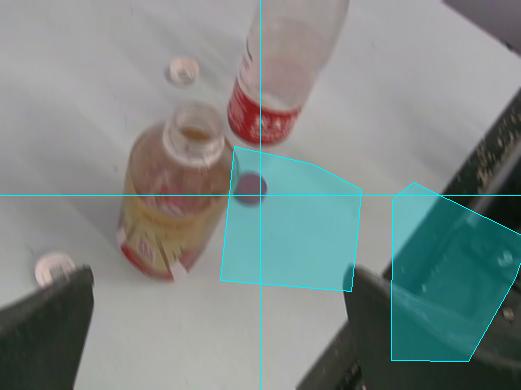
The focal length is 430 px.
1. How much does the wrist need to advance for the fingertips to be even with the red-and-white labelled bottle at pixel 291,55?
20.7 centimetres along the approach axis.
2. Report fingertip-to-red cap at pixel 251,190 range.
I estimate 25.9 centimetres.
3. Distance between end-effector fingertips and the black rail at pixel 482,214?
My estimate: 40.3 centimetres.
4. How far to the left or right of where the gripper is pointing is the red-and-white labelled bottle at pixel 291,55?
Probably 5.1 centimetres to the right.
